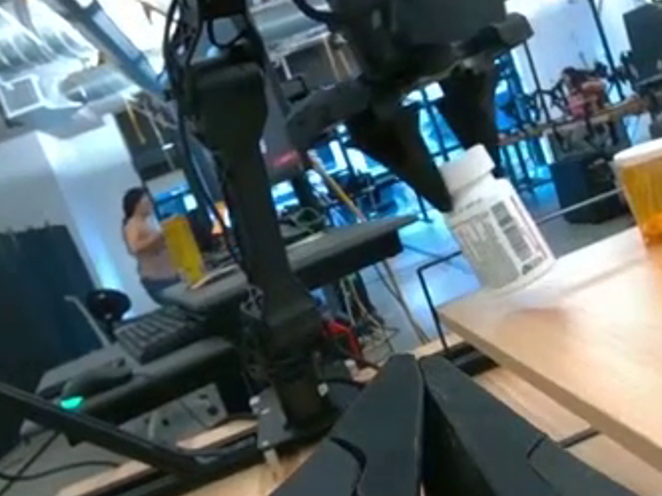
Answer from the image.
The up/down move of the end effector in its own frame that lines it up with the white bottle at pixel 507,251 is 8.2cm down.
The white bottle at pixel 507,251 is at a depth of 42.1cm.
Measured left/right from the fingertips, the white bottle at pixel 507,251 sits 8.4cm right.
